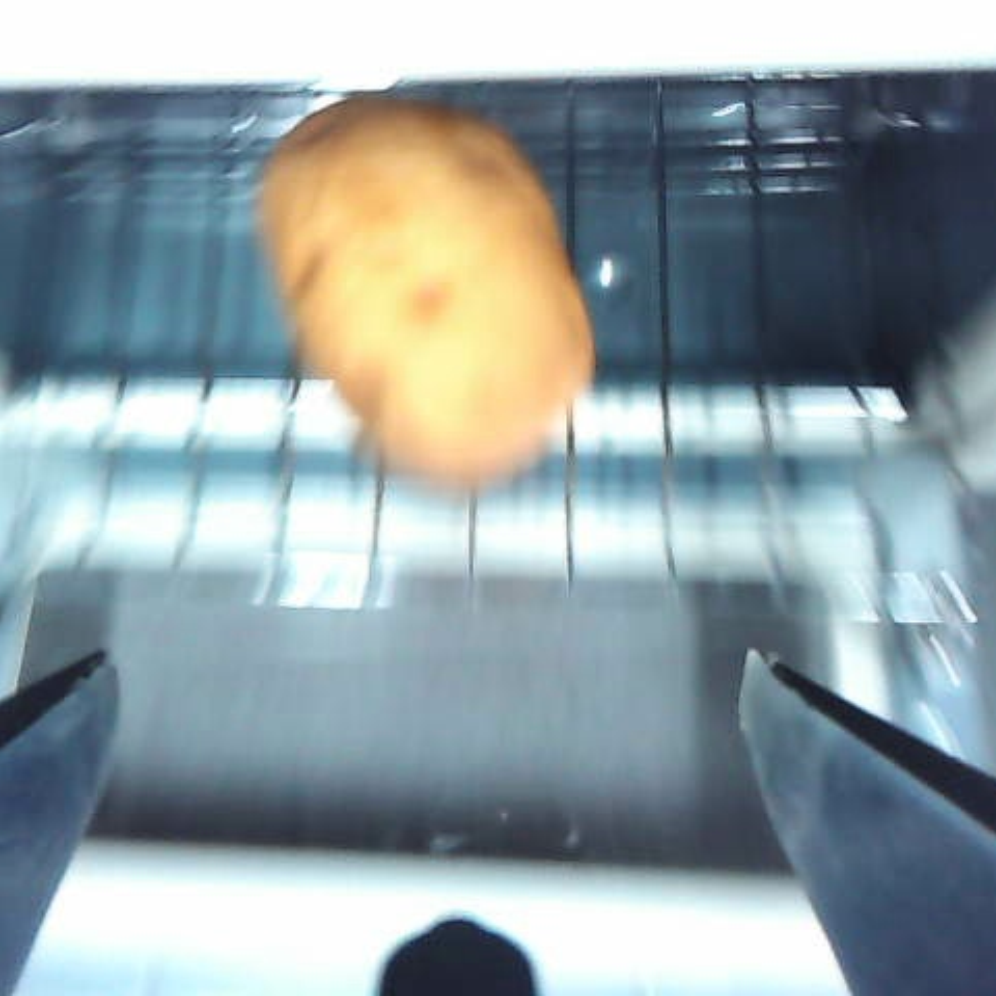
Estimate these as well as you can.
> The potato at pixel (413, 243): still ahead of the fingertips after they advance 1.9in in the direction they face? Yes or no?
Yes.
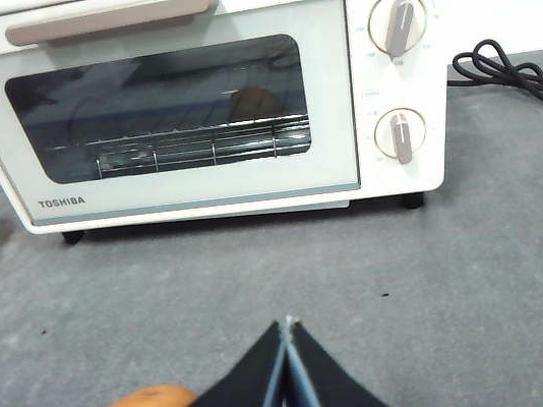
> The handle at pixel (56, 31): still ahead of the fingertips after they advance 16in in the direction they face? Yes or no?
No.
